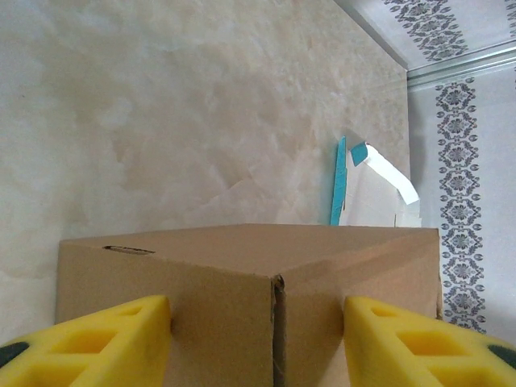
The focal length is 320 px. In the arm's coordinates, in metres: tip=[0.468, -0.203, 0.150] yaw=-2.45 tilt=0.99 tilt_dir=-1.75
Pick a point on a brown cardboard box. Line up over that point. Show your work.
Brown cardboard box: pixel (256, 292)
Spot straight below the gripper: (255, 311)
Error right in the picture ≈ -0.016 m
Error up in the picture ≈ 0.009 m
Picture right, in the arm's axes = (cos(yaw), sin(yaw)) = (cos(-2.45), sin(-2.45)) = (-0.770, -0.638)
Picture up, in the arm's axes = (-sin(yaw), cos(yaw)) = (0.638, -0.770)
Move = error right × picture right + error up × picture up = -0.016 × (-0.770, -0.638) + 0.009 × (0.638, -0.770) = (0.018, 0.003) m
New position = tip + move = (0.468, -0.203) + (0.018, 0.003) = (0.486, -0.200) m
Distance to move = √(0.018² + 0.003²) = 0.018 m
Already lined up (within 0.02 m)? 0.018 < 0.02, so yes
